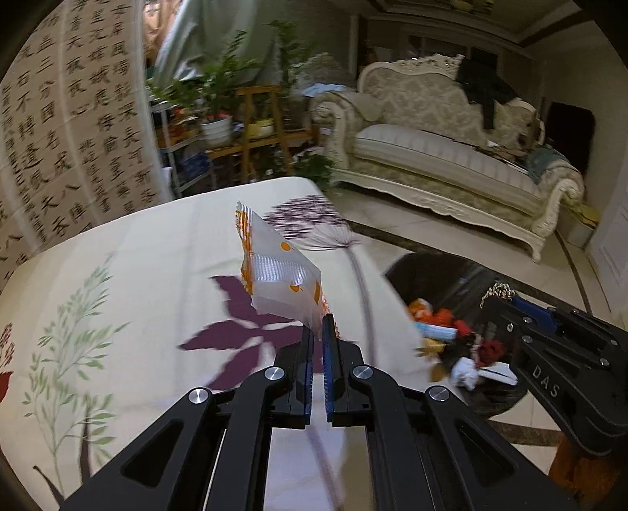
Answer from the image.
[request] How far away does the spot at pixel [471, 211] sit from the point where this was shot?
[reply] Close to 1271 mm.
[request] Of the spot at pixel [166, 269] and the spot at pixel [455, 92], which is a longer way from the camera?
[reply] The spot at pixel [455, 92], I'd say.
[request] I'd like the distance from the camera to the spot at pixel [415, 138].
[reply] Close to 1269 mm.
[request] 670 mm: is the spot at pixel [520, 193] farther than that from the camera?
[reply] yes
[request] Who's closer to the camera, the spot at pixel [196, 247] or the spot at pixel [499, 257]?
[reply] The spot at pixel [196, 247] is the nearer one.
[request] What distance is there between the spot at pixel [455, 92] and the spot at pixel [196, 247]?
[reply] I get 2077 mm.
[request] Estimate how far the spot at pixel [520, 193] lies from the spot at pixel [166, 269] in the physical scene.
[reply] It comes to 1606 mm.
